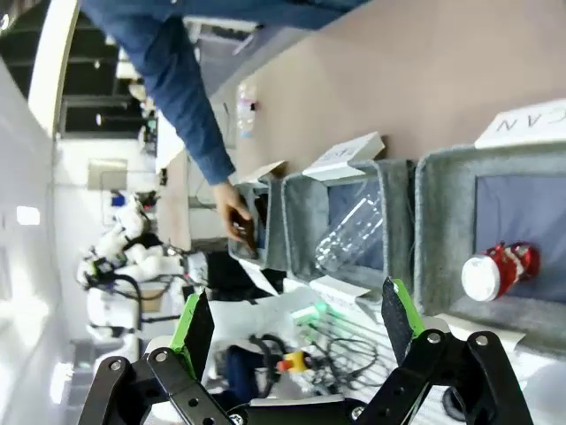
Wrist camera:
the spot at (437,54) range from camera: 42.8 cm
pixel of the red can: (497,270)
